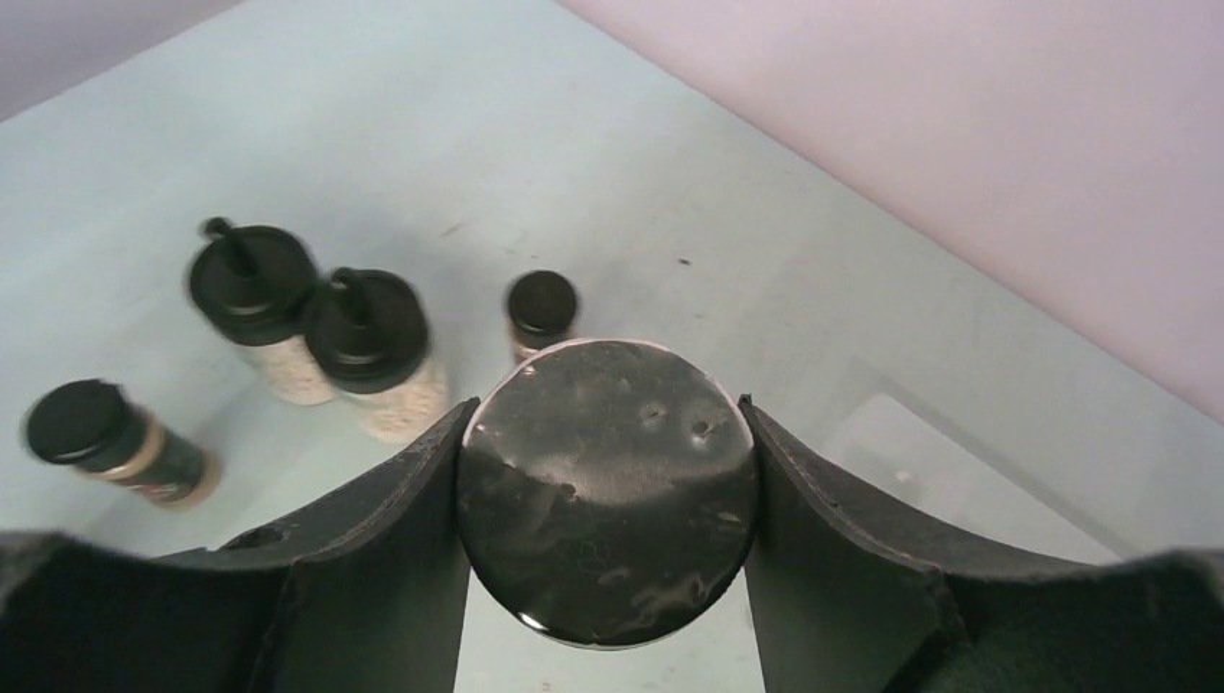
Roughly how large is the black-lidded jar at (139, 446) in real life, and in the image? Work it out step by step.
True size ≈ 10.5 cm
Edges: (35, 405), (218, 477)
Apparent size = √((218 − 35)² + (477 − 405)²) = 197 px
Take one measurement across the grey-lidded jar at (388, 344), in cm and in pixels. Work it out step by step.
True size ≈ 5.5 cm
Edges: (333, 383), (426, 319)
Apparent size = √((426 − 333)² + (383 − 319)²) = 113 px
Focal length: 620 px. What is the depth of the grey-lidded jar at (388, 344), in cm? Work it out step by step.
Depth = focal length × true size ÷ apparent size = 620 × 5.5 ÷ 113 = 30.2 cm
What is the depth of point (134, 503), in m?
0.363
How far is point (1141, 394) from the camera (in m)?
0.482
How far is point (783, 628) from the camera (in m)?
0.100
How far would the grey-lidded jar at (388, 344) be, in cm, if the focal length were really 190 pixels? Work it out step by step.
Depth = focal length × true size ÷ apparent size = 190 × 5.5 ÷ 113 = 9.2 cm
